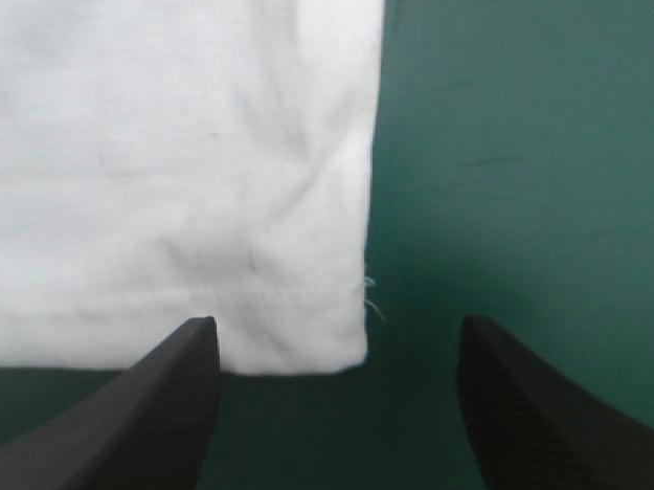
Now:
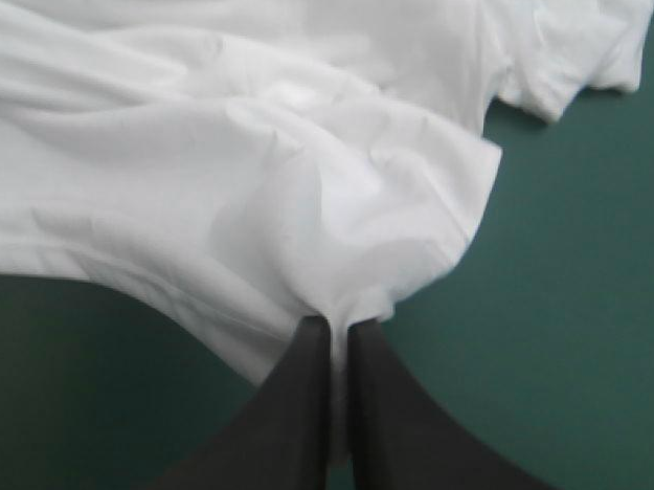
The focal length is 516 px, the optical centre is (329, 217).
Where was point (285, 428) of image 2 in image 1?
on the gripper
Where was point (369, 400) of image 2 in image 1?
on the gripper
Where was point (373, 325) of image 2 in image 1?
on the gripper
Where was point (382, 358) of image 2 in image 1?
on the gripper
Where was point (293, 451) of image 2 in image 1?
on the gripper
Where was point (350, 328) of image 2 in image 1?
on the gripper
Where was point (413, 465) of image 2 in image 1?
on the gripper
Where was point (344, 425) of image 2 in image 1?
on the gripper
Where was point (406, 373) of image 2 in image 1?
on the gripper
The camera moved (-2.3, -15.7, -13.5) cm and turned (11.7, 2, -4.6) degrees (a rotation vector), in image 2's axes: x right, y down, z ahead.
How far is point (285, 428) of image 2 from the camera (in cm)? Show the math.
Match in image 1: it moves with the camera, so can't triangulate
Estimated depth ≈ 7.4 cm
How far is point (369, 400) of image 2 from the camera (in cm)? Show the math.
Match in image 1: it moves with the camera, so can't triangulate
Estimated depth ≈ 8.3 cm
